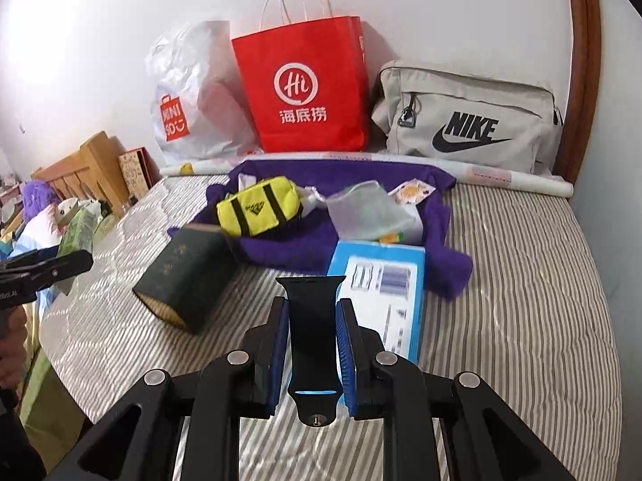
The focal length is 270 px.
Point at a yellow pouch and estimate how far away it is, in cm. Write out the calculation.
Pixel: (268, 205)
Edges: (219, 223), (297, 193)
Size in pixels = sqrt((297 - 219)^2 + (223 - 193)^2) = 84 px
Physical size ≈ 11.0 cm
Depth = focal length * physical size / size in pixels = 270 * 11.0 / 84 = 35.4 cm
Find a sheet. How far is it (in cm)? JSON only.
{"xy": [529, 321], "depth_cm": 22.0}
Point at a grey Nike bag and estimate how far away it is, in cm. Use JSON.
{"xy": [436, 113], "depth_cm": 38.7}
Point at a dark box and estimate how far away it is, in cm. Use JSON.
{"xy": [184, 283], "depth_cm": 26.4}
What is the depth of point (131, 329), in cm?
29.5
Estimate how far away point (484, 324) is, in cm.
23.5
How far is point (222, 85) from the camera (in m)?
0.494
